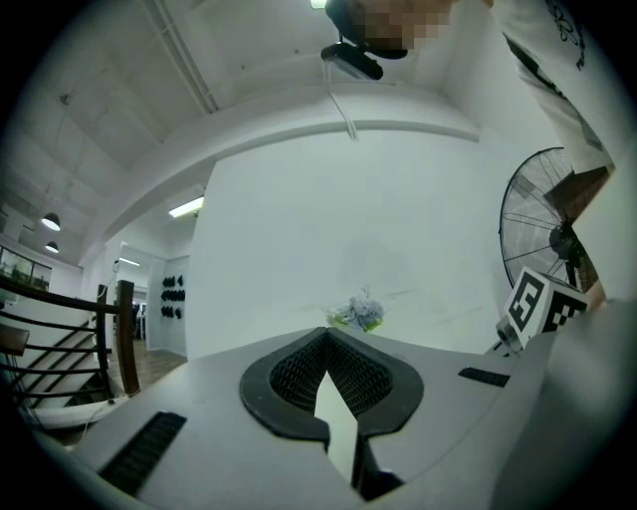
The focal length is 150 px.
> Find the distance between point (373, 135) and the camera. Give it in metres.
Roughly 0.798 metres
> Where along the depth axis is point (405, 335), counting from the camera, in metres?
Roughly 0.467 metres
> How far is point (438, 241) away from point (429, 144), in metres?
Roughly 0.730 metres
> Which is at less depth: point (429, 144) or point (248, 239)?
Point (248, 239)
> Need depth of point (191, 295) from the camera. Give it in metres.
Roughly 0.592 metres
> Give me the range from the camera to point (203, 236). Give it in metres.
Roughly 0.686 metres
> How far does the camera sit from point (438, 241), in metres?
Roughly 0.559 metres
